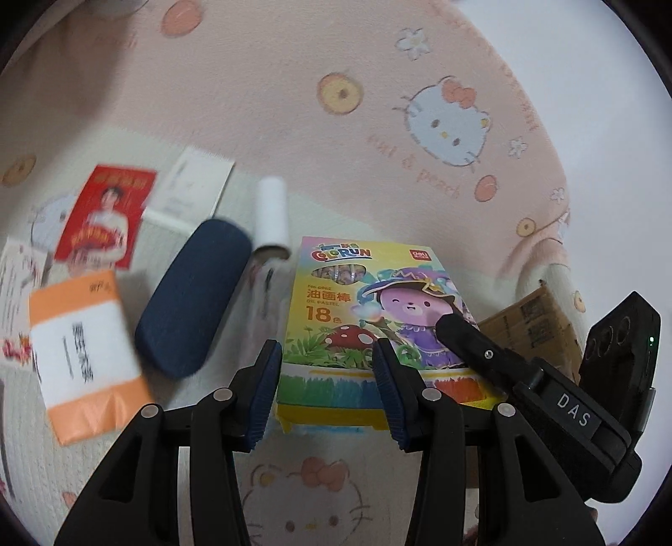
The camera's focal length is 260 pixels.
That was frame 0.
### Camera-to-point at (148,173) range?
I'd say 0.230 m.

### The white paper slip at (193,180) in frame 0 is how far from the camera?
I'd estimate 0.256 m.

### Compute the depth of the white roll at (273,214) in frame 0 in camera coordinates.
Maybe 0.268 m.

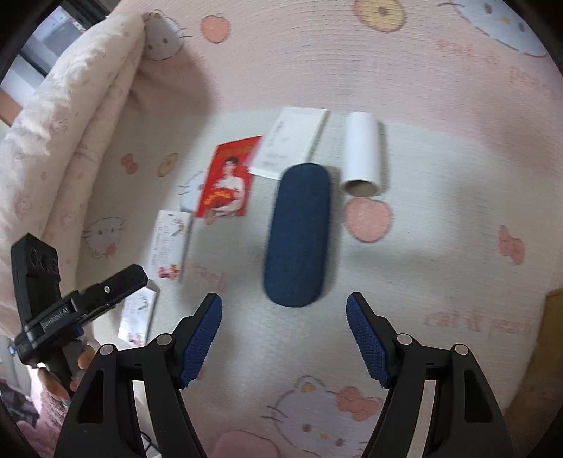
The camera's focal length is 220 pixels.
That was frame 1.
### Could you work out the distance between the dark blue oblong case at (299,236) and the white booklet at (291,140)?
About 0.148 m apart.

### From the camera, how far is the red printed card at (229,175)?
0.311 m, roughly.

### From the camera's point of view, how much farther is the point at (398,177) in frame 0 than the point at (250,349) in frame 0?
About 0.182 m.

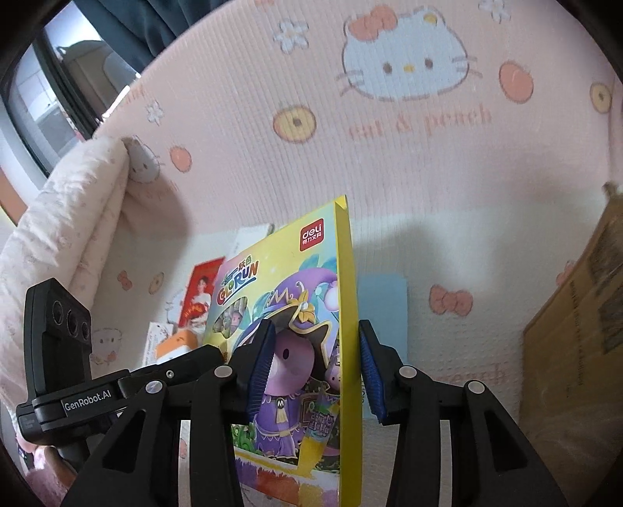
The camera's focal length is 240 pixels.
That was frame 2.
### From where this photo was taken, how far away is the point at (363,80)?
About 0.256 m.

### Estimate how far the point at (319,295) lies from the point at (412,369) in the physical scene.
Around 0.061 m, point to point.

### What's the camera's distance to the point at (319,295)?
I'd estimate 0.122 m.

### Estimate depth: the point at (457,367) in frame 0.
Approximately 0.134 m.

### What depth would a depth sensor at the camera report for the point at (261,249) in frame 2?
0.171 m, roughly.

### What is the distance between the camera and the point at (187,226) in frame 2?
Close to 0.533 m.

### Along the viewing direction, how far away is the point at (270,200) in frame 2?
Maybe 0.408 m.

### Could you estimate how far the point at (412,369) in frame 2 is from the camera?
I'd estimate 0.077 m.

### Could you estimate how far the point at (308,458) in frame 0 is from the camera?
Looks like 0.196 m.

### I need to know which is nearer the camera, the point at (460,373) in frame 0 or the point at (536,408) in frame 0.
The point at (536,408) in frame 0 is closer.

